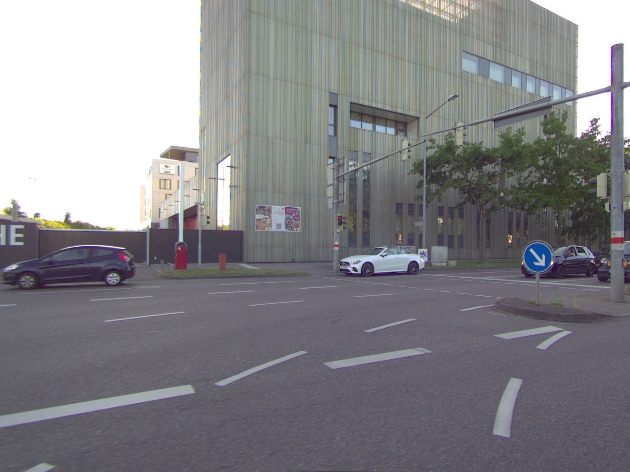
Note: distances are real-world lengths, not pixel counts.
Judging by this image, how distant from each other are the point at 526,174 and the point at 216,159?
90.0ft

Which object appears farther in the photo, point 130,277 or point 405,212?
point 405,212

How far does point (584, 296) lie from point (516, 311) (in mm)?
3447

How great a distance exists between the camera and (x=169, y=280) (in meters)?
15.7

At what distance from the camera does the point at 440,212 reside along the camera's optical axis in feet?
115

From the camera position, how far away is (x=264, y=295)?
1054cm

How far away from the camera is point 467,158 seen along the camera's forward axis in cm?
2716

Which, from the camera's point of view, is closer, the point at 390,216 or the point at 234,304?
the point at 234,304

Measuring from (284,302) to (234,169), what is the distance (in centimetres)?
2168

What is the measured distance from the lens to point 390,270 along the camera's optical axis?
2085cm

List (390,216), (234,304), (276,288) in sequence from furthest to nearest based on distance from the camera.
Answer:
(390,216) → (276,288) → (234,304)

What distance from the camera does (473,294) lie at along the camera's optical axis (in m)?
10.3

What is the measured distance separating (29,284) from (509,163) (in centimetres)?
2779

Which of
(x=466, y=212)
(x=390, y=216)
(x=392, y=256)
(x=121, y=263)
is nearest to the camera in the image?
(x=121, y=263)

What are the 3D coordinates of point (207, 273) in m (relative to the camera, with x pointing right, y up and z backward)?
(-4.91, -1.68, -18.07)

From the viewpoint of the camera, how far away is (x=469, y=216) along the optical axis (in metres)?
36.9

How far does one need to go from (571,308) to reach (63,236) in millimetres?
24759

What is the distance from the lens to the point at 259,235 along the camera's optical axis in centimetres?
2735

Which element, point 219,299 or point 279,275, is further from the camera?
point 279,275

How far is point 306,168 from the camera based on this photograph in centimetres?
2909

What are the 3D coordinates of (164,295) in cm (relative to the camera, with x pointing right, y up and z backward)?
(-412, -158, -1095)

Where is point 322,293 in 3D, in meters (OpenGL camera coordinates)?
(0.23, -1.53, -10.77)

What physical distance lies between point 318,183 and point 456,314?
22894mm
